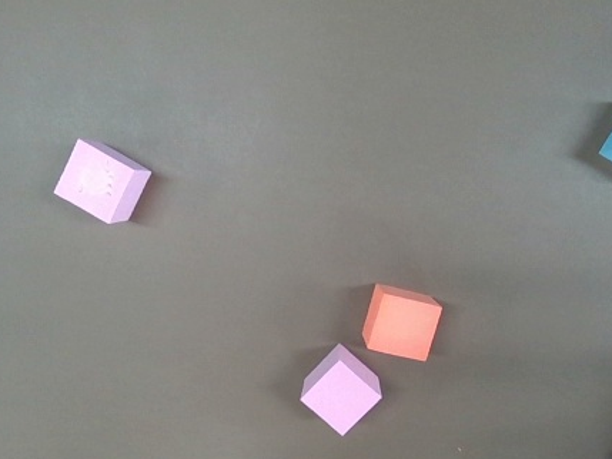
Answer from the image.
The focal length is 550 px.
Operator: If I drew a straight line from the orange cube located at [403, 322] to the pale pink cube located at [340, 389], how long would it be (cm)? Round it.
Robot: approximately 9 cm
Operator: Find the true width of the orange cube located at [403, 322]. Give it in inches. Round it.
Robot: approximately 3 in
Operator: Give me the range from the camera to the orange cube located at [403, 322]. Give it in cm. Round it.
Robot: approximately 56 cm
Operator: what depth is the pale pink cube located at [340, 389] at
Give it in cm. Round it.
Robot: approximately 57 cm
